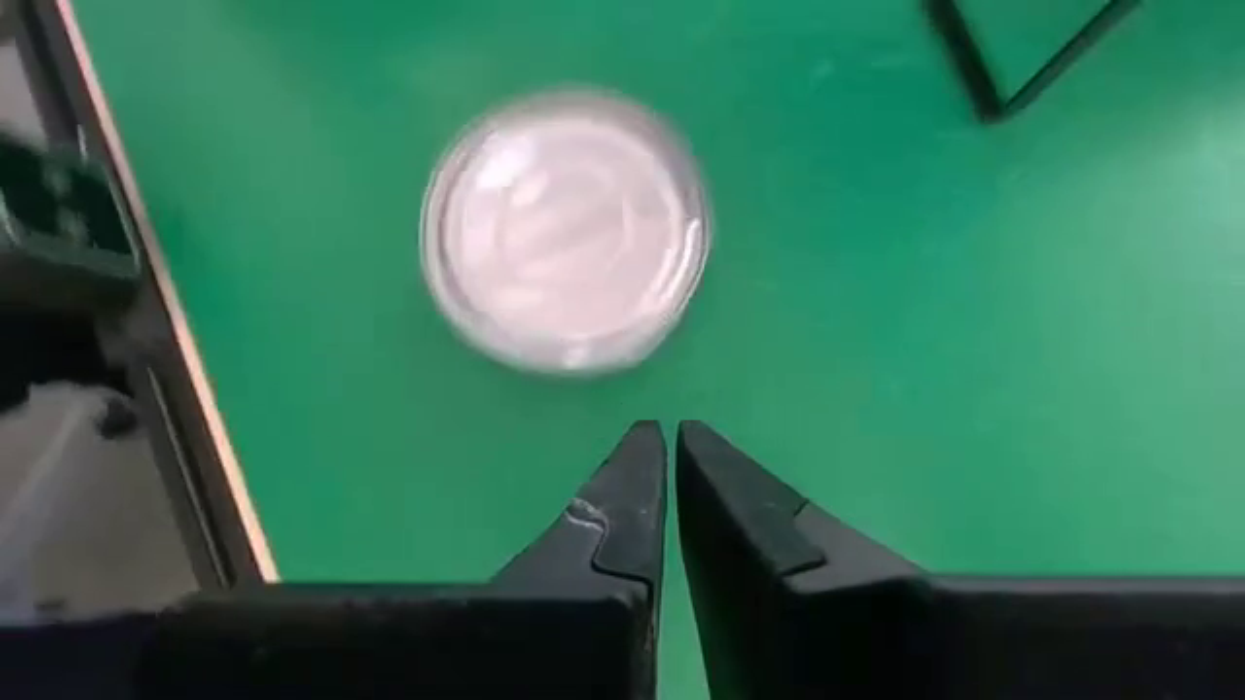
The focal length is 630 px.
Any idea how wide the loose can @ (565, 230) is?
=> Approx. 102 mm.
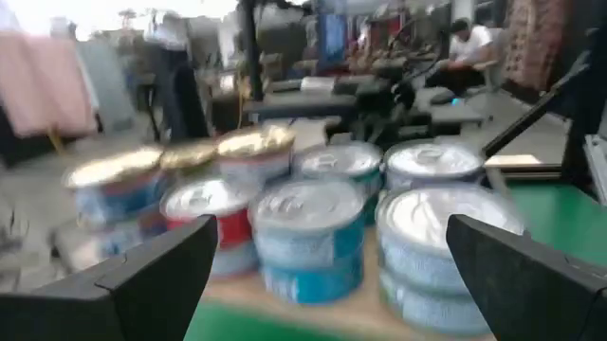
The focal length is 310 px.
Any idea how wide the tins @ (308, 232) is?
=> Approx. 78 mm.
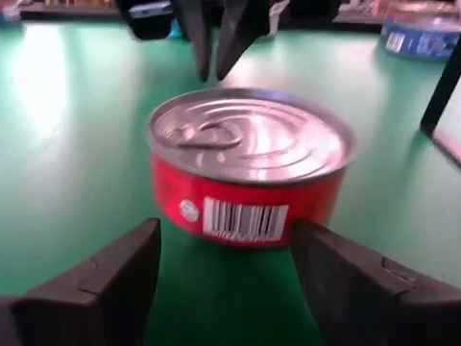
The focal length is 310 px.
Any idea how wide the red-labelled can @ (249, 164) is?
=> Approx. 67 mm.
